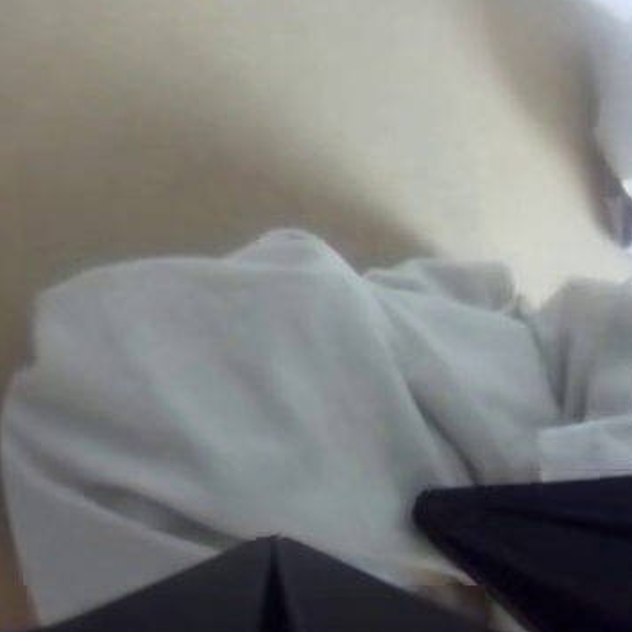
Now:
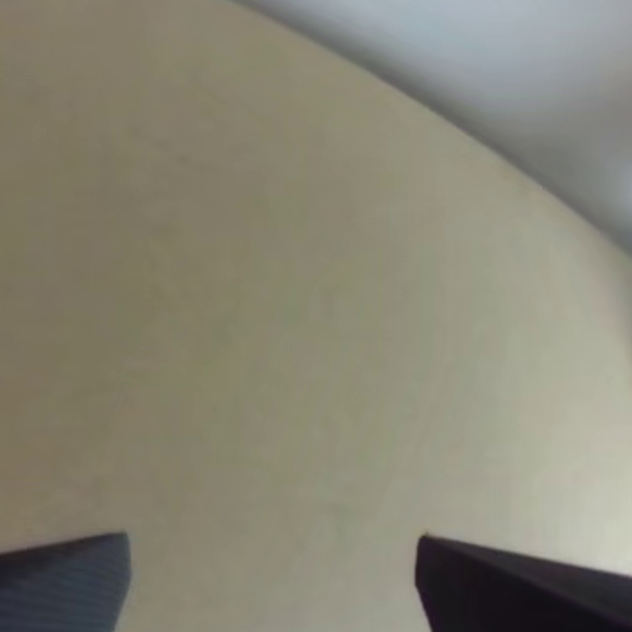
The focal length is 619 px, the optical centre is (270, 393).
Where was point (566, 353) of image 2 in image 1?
[288, 30]
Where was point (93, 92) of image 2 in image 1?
out of view
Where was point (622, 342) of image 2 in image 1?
[436, 12]
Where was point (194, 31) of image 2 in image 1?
out of view
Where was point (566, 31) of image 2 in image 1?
out of view
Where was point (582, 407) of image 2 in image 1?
[346, 112]
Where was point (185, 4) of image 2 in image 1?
out of view
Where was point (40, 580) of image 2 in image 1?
on the gripper
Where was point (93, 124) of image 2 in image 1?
out of view
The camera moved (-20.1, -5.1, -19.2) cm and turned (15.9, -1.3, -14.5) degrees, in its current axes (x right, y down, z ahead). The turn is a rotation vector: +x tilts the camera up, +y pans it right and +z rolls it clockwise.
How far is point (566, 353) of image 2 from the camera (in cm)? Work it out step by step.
Match in image 1: (288, 30)
Lens distortion: too large to triangulate
Depth by eye ≈ 47.4 cm
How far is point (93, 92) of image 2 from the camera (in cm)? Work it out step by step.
Match in image 1: out of view, so can't triangulate
Depth by eye ≈ 29.3 cm
